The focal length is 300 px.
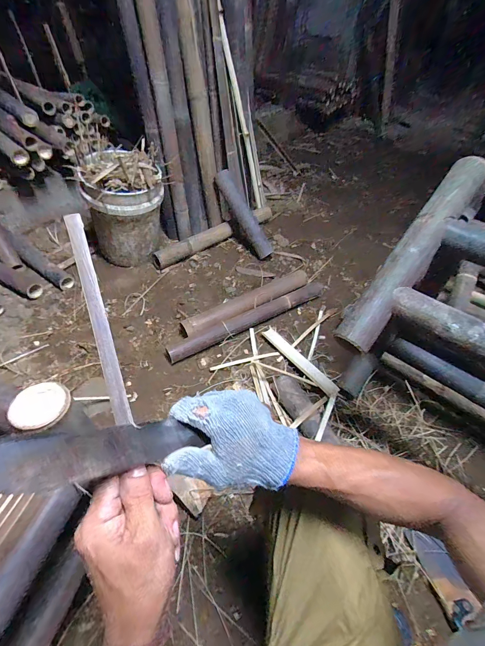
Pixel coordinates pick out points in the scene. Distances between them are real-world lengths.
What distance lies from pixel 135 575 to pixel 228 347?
87.6cm

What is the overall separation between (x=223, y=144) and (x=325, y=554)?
5.166ft

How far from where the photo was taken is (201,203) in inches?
57.42

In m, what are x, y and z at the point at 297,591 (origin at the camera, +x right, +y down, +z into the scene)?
(0.073, 0.356, 0.401)

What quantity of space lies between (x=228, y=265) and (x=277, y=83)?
6.059 feet

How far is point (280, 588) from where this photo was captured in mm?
408

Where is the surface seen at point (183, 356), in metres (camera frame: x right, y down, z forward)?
(-0.202, 0.114, 1.033)

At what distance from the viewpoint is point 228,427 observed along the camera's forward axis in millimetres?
298

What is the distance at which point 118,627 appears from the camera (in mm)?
204

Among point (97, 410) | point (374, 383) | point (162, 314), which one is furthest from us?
point (162, 314)

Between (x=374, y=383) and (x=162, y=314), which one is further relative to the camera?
(x=162, y=314)

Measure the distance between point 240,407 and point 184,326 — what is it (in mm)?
802

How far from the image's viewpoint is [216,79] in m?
1.309

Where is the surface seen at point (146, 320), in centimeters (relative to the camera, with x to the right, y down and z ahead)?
(-37.4, -1.1, 117.5)

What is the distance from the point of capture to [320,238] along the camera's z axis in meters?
1.797

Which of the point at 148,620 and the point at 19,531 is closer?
the point at 148,620

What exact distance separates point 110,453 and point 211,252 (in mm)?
1302

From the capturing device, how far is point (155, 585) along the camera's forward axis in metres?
0.214

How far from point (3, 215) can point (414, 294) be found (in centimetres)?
167.3

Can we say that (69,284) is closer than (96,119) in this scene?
Yes

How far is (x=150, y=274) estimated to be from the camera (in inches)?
52.84

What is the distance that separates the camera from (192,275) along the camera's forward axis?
53.86 inches

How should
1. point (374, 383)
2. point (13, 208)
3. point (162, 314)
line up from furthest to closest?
point (13, 208)
point (162, 314)
point (374, 383)
